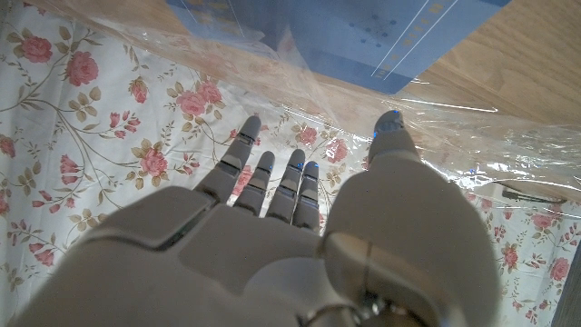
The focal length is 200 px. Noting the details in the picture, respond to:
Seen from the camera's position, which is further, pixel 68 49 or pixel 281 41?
pixel 68 49

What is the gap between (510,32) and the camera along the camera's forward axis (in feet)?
0.470

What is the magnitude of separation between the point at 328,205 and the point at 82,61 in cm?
63.1

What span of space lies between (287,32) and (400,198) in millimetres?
180

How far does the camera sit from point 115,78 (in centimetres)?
43.2

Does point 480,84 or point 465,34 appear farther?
point 480,84

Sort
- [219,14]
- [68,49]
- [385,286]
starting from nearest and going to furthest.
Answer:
1. [385,286]
2. [219,14]
3. [68,49]

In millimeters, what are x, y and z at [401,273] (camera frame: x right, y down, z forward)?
(22, 20, 41)

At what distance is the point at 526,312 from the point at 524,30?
1.047m

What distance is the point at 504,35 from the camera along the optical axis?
14.7cm

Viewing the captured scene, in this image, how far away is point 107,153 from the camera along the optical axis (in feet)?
1.484

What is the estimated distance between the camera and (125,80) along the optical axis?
43.9 centimetres

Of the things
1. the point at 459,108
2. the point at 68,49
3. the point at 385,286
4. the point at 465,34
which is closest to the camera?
the point at 385,286

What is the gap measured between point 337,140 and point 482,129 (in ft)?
1.028

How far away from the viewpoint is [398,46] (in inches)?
6.18

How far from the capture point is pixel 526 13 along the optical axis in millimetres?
128

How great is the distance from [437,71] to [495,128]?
5.85 inches

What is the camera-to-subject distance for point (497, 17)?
13.7 centimetres

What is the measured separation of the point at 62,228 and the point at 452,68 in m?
0.741

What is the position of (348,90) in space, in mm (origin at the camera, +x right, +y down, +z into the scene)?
(72, -99, 270)

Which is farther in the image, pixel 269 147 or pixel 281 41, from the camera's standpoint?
pixel 269 147

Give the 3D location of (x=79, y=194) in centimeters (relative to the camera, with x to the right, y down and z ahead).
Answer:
(-47.5, 5.0, 44.5)

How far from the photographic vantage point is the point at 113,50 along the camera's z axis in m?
0.420
